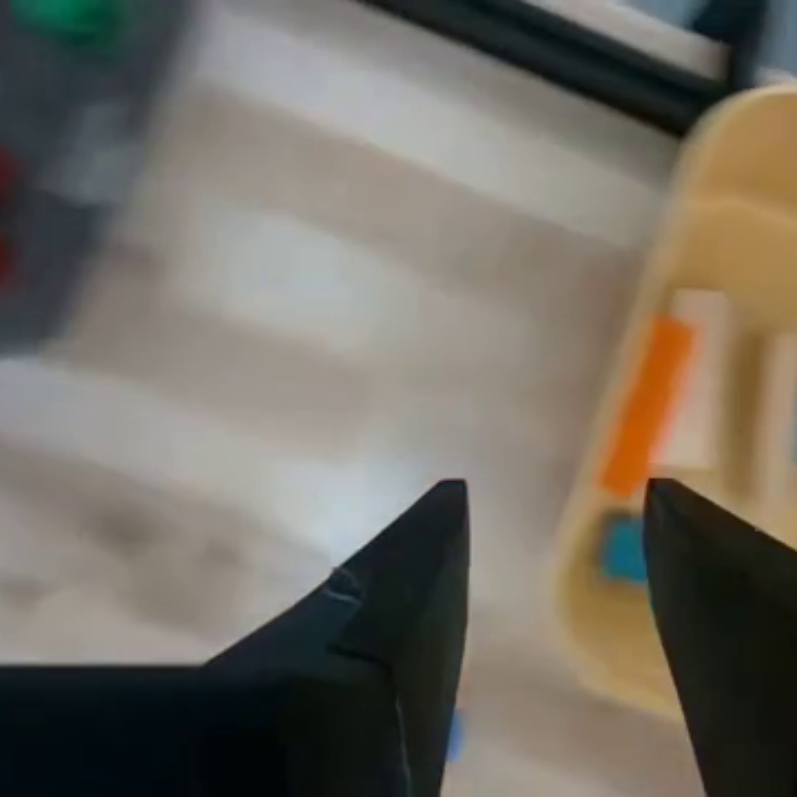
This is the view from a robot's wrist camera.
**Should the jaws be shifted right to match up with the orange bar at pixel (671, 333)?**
yes

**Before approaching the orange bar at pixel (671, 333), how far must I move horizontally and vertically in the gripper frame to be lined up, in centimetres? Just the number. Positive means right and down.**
(5.8, 2.5)

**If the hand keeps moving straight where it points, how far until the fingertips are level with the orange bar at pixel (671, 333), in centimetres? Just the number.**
19.3

